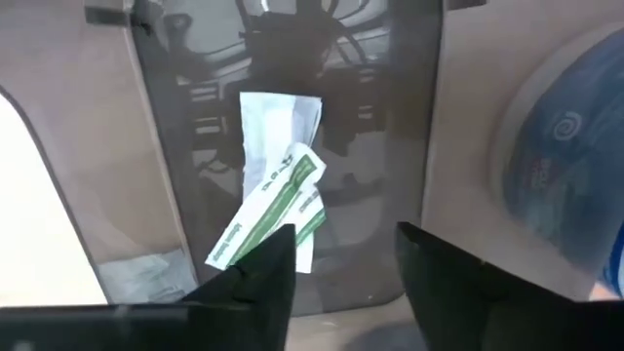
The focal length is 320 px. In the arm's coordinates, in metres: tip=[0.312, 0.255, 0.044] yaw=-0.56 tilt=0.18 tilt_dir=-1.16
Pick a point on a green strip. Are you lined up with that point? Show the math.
Green strip: pixel (304, 169)
Going straight down, the gripper lands at: (322, 178)
Offset right in the image ≈ -0.011 m
Offset up in the image ≈ 0.013 m
Image right, in the arm's axes = (cos(yaw), sin(yaw)) = (cos(-0.56), sin(-0.56)) = (0.847, -0.531)
Image up, in the arm's axes = (-sin(yaw), cos(yaw)) = (0.531, 0.847)
Move = offset right * image right + offset up * image up = -0.011 * (0.847, -0.531) + 0.013 * (0.531, 0.847) = (-0.002, 0.017) m
Target = tip + move = (0.312, 0.255) + (-0.002, 0.017) = (0.310, 0.272) m
Length of the move = sqrt((-0.002)^2 + 0.017^2) = 0.017 m
Lined up (within 0.02 m)? 0.017 < 0.02, so yes
